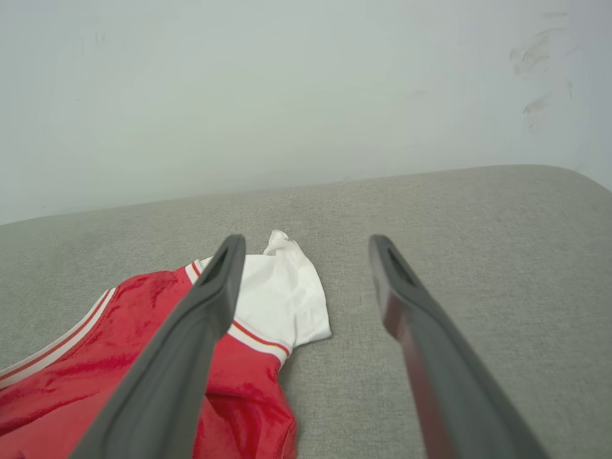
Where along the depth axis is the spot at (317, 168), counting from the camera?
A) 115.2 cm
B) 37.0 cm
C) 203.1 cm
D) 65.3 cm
D)
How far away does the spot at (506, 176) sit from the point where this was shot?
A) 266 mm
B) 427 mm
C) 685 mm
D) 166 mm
B)
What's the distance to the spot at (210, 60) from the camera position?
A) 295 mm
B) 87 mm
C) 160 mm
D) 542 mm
D)
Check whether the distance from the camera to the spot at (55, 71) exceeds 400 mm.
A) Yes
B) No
A)
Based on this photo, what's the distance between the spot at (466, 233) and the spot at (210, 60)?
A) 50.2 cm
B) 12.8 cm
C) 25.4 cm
A)
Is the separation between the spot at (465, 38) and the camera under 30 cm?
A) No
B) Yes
A)
